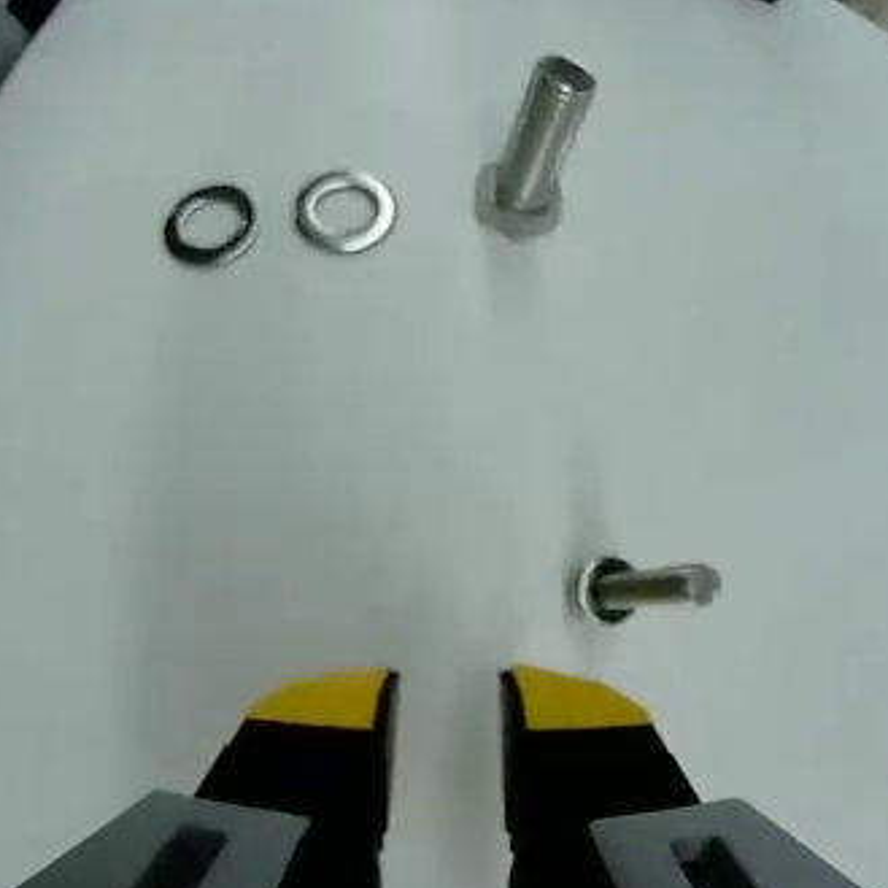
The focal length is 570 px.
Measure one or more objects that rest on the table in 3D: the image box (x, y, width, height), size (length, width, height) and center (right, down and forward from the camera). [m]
silver metal bolt: [578, 559, 143, 64], [0.018, 0.012, 0.060], [0.048, 0.037, 0.135] m
silver metal bolt: [475, 57, 121, 183], [0.029, 0.020, 0.065], [0.029, -0.090, 0.163] m

